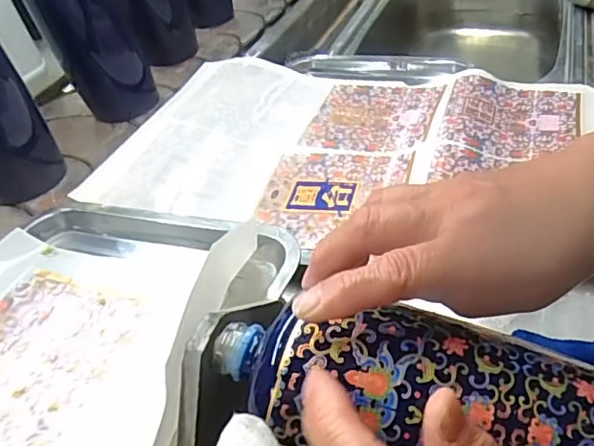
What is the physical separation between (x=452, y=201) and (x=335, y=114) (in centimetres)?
41.4

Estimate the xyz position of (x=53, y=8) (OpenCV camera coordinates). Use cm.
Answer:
(-23.6, -22.2, 60.9)

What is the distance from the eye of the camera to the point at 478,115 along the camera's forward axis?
1.753ft

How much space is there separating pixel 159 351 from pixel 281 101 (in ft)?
1.211

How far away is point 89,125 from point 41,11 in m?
0.136

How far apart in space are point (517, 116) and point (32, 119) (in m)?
0.485

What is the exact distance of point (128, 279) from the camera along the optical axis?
0.449 metres

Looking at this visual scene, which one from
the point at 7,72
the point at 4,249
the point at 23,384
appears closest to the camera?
the point at 23,384

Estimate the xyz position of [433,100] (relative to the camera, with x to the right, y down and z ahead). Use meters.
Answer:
(0.159, -0.142, 0.590)

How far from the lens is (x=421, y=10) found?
95.2 centimetres

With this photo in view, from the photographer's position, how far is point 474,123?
525mm

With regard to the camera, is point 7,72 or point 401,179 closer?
point 401,179

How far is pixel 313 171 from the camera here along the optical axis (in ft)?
1.813

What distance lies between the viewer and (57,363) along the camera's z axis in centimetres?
40.7

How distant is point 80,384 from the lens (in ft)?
1.278

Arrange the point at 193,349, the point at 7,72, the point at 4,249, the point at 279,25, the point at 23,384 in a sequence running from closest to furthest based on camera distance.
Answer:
the point at 193,349 → the point at 23,384 → the point at 4,249 → the point at 7,72 → the point at 279,25

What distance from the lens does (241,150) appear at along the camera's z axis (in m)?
0.602

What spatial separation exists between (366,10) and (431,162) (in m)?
0.461

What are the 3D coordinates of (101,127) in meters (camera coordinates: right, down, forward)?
(-0.215, -0.115, 0.692)

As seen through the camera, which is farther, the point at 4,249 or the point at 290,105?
the point at 290,105

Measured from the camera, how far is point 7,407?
39.3cm

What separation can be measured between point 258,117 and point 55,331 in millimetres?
310

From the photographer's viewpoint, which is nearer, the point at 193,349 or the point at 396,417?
the point at 396,417
